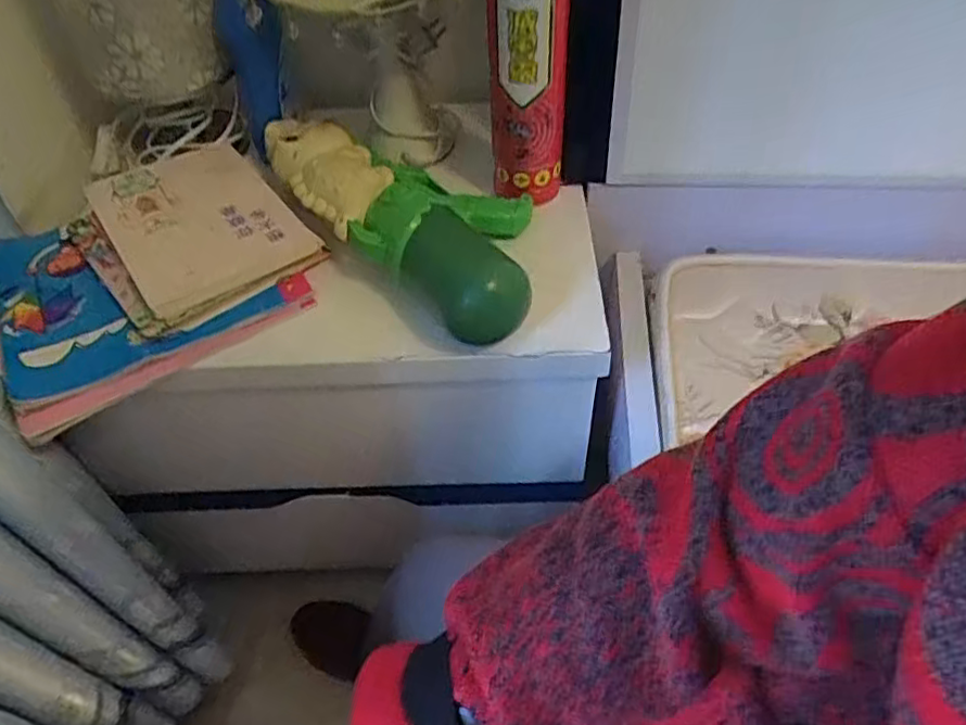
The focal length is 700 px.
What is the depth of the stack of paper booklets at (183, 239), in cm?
62.8
